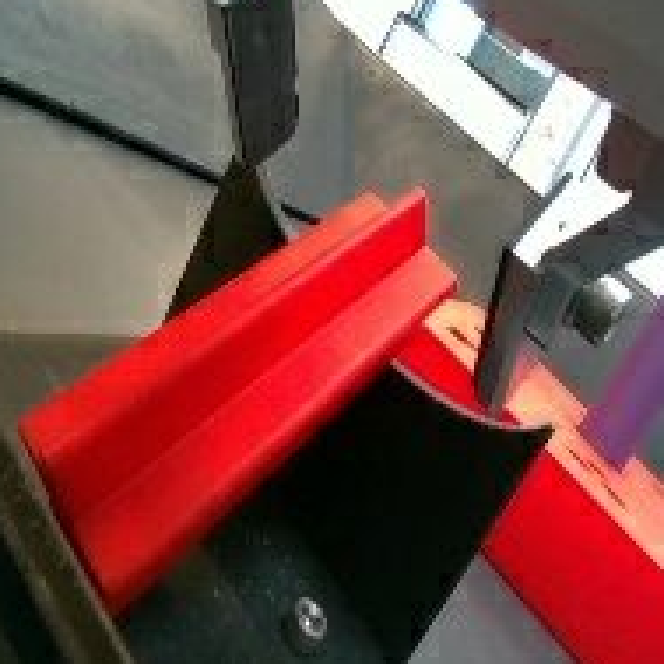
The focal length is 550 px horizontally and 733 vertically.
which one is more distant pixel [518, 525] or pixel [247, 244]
pixel [518, 525]
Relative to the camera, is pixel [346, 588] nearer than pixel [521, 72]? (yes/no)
yes
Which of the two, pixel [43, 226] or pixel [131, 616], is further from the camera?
pixel [43, 226]
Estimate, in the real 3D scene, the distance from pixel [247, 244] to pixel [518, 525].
16cm
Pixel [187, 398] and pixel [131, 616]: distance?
4cm
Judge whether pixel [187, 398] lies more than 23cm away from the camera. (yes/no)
no
